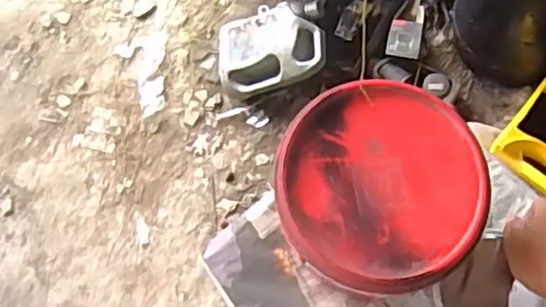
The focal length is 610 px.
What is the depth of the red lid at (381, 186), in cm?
53.3
